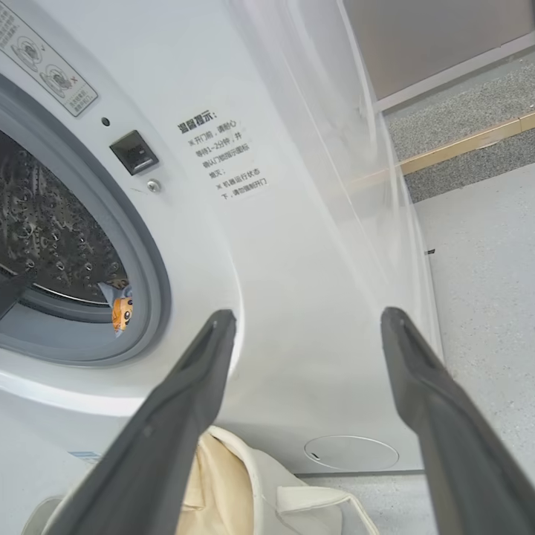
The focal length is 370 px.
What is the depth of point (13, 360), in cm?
42.6
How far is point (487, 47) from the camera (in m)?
0.923
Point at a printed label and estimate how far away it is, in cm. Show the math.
Location: (216, 134)
Edges: (202, 111), (247, 195)
Size in the image = √((247 − 202)² + (195 − 111)²) = 95 px
True size ≈ 4.8 cm
Distance = focal length × true size ÷ size in the image = 370 × 4.8 ÷ 95 = 18.7 cm
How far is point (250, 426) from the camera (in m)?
0.399
